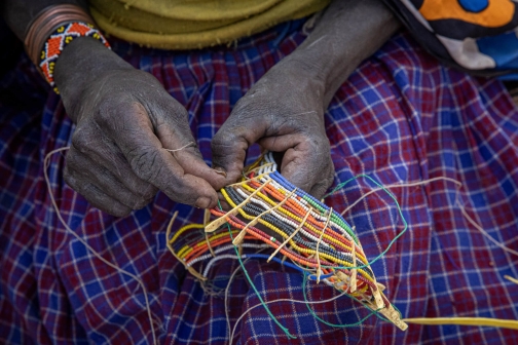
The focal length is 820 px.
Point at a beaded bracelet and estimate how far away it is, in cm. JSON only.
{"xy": [57, 35], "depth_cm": 72.5}
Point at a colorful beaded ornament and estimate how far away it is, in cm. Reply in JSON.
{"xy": [284, 235], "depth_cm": 59.0}
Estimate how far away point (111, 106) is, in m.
0.619
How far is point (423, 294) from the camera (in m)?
0.673
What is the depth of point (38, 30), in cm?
72.3
